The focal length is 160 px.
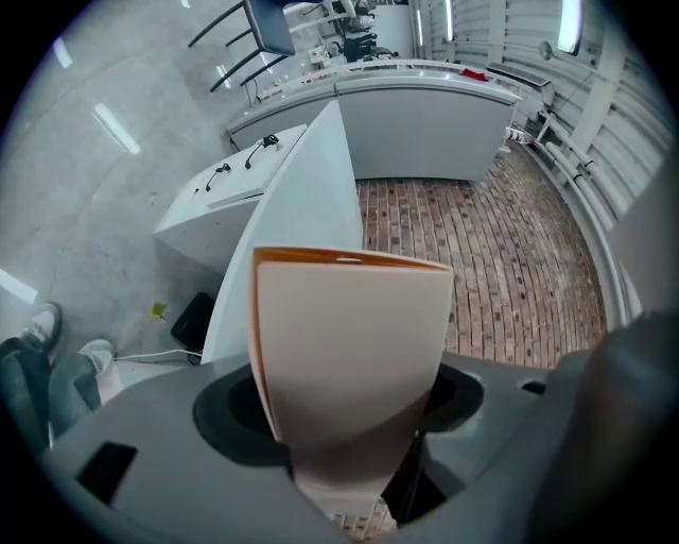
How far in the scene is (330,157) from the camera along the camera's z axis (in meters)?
0.30

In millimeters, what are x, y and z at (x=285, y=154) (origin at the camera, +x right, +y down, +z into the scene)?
(-120, -249, 295)

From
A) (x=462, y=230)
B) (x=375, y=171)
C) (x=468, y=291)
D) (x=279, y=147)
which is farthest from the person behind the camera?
(x=375, y=171)

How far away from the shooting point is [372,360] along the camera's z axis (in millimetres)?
64

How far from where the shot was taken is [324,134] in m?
0.26

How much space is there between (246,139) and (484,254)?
4.682ft

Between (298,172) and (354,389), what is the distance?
8.85 inches

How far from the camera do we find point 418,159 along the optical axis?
0.73 meters

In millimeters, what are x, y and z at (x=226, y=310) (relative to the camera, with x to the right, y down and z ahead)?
(-81, 29, 97)

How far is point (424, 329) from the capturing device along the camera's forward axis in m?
0.06

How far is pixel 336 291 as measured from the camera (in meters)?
0.06

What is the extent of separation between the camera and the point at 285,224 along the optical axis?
16.7cm

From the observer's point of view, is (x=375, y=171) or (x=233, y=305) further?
(x=375, y=171)

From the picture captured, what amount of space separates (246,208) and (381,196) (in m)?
0.84

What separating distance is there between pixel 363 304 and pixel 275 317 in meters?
0.04

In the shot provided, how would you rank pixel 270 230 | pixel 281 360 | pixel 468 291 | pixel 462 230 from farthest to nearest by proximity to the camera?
pixel 462 230
pixel 468 291
pixel 270 230
pixel 281 360

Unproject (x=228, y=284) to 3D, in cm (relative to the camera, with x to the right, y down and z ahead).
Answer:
(-8.1, 1.1, 10.2)

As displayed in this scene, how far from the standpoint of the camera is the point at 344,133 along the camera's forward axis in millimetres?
407

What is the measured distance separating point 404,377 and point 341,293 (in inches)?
2.08

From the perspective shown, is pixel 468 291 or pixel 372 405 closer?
pixel 372 405

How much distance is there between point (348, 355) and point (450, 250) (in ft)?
2.75

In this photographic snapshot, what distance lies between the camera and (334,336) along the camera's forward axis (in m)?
0.06

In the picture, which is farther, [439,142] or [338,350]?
[439,142]
